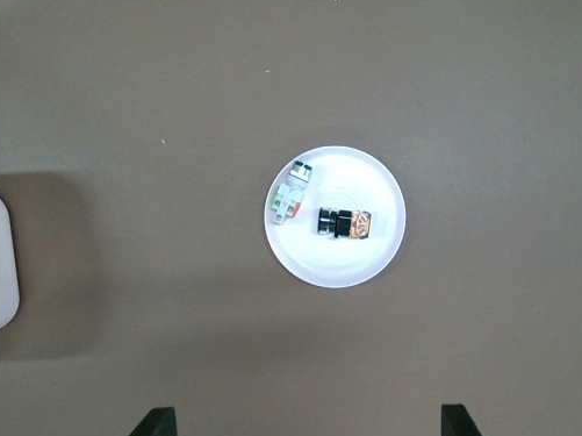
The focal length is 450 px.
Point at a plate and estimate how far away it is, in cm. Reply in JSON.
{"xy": [350, 179], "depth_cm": 59.8}
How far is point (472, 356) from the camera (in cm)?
61.5
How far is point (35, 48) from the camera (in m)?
0.596
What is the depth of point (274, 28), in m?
0.587
